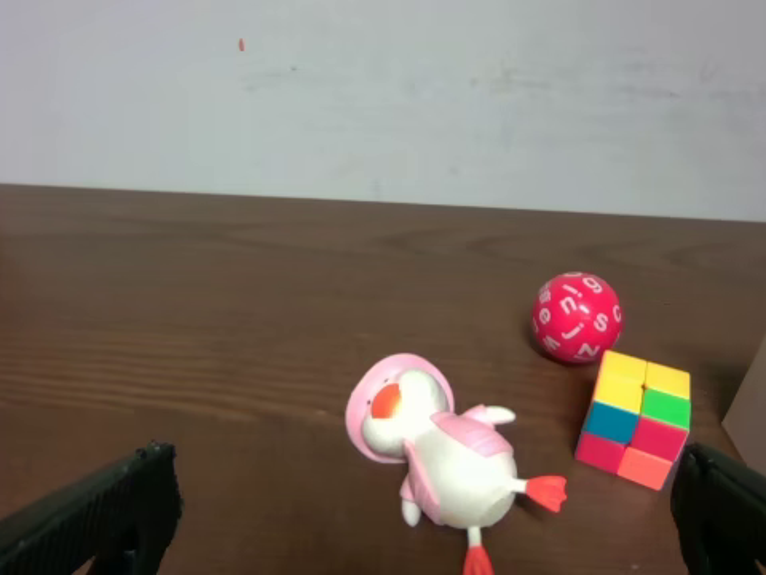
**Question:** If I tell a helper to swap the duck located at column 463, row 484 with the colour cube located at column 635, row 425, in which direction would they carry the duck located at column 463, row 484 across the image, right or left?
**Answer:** right

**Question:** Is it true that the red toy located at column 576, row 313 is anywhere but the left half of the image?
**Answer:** yes

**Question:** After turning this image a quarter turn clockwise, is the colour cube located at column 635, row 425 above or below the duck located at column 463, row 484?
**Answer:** below

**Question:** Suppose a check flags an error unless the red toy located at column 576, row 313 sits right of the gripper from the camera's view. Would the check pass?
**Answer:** yes

